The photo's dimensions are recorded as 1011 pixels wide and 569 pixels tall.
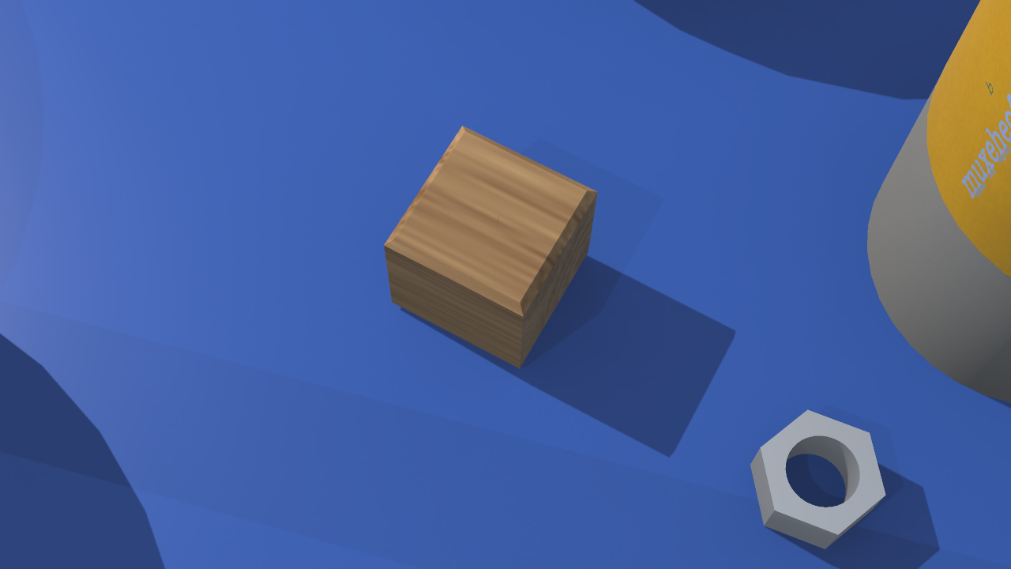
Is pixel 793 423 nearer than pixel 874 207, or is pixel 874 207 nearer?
pixel 793 423

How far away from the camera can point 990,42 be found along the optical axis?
0.20m

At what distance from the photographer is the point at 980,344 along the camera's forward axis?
244 millimetres

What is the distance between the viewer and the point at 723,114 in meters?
0.28

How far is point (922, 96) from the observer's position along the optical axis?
0.28 metres

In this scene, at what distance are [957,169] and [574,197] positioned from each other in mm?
63

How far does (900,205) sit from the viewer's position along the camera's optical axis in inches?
9.77

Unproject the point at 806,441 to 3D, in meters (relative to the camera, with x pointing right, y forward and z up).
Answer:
(0.052, 0.245, -0.027)

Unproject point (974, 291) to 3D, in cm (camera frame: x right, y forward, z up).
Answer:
(7.7, 23.4, -0.1)

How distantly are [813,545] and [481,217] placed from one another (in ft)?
0.27

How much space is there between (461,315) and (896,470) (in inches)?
3.23

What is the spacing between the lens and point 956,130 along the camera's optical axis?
8.64 inches

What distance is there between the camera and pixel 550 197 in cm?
24.3

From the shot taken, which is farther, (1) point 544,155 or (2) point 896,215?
(1) point 544,155

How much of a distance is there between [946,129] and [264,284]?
12.4cm

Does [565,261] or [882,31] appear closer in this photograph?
[565,261]

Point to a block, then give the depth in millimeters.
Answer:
[490, 245], 239 millimeters

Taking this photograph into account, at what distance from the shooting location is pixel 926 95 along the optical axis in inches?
11.19
